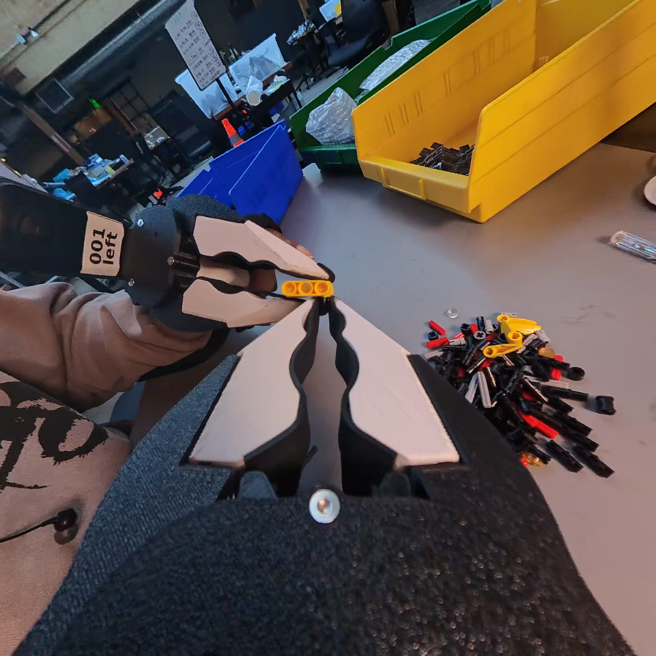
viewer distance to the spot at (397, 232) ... 12.8 in
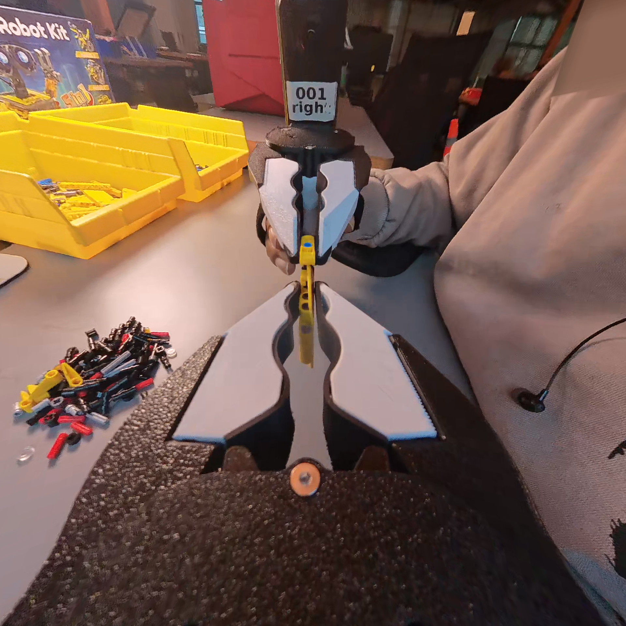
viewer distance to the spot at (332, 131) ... 8.7 in
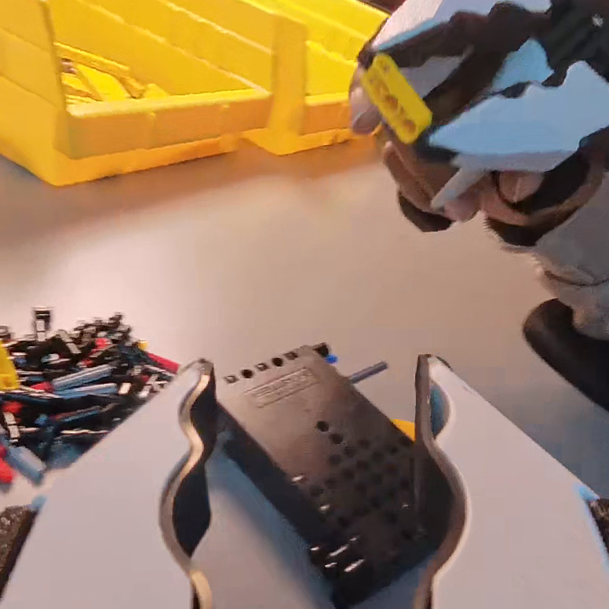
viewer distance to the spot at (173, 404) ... 4.6 in
